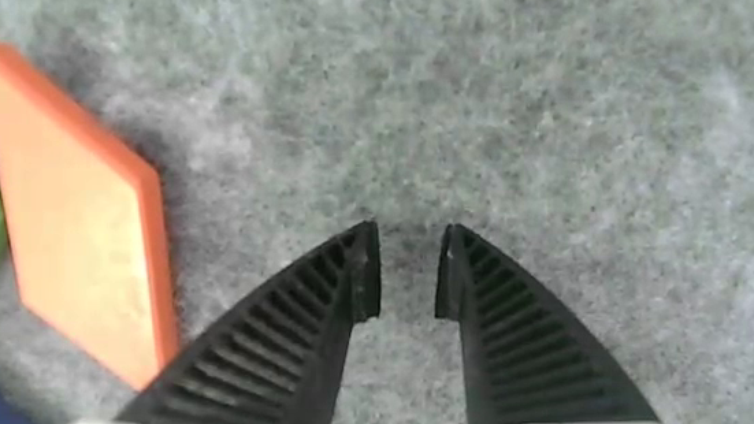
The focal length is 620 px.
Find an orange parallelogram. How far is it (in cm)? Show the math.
Position in the image: (80, 215)
Endpoints: (6, 226), (161, 200)
Apparent size = √((161 − 6)² + (226 − 200)²) = 157 px
True size ≈ 2.7 cm
Distance = focal length × true size / apparent size = 620 × 2.7 / 157 = 10.7 cm
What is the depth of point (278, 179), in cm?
12.0
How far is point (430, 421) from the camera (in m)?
0.133
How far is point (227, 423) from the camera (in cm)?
8.0
